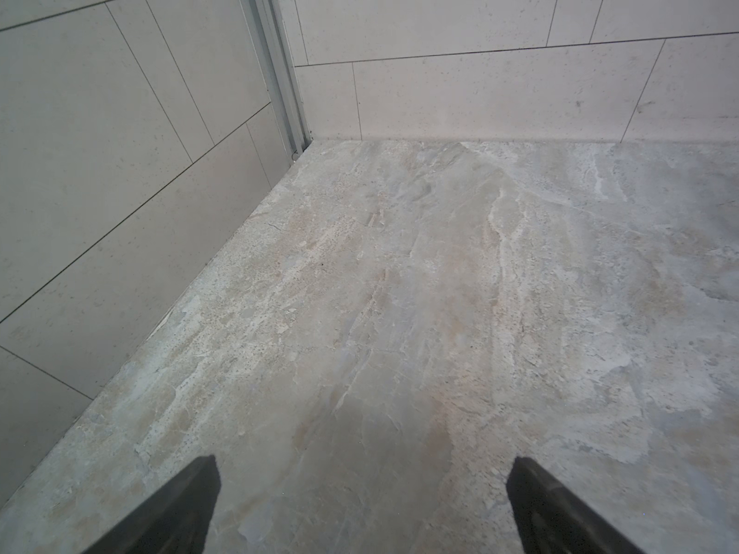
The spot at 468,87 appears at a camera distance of 14.3 in.
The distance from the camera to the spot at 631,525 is 5.0 in.
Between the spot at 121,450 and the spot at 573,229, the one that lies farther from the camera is the spot at 573,229.
